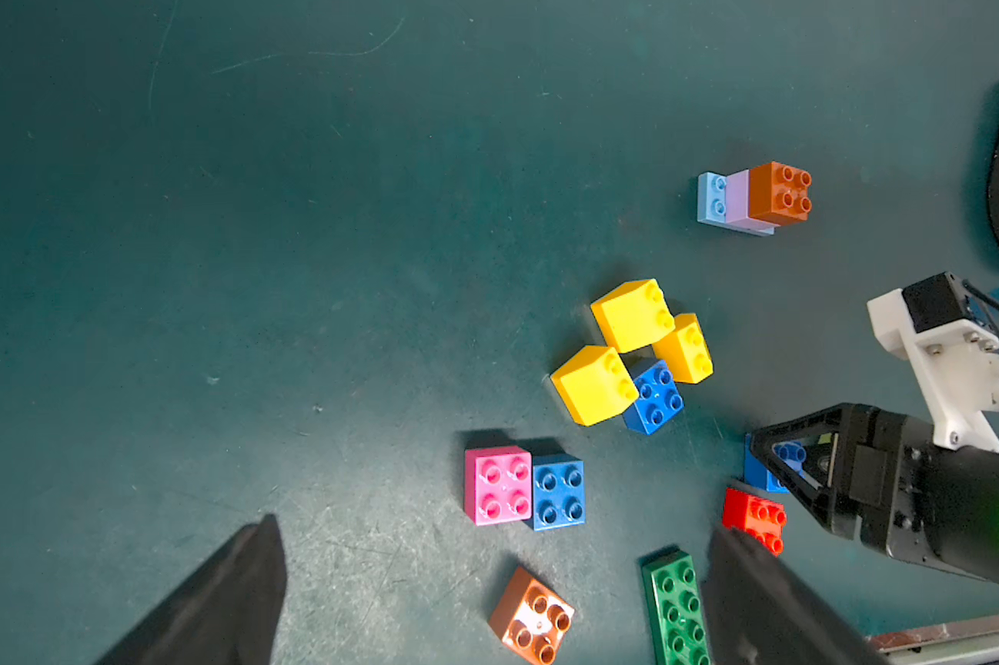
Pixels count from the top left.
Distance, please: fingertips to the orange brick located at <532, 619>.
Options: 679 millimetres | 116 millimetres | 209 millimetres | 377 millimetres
209 millimetres
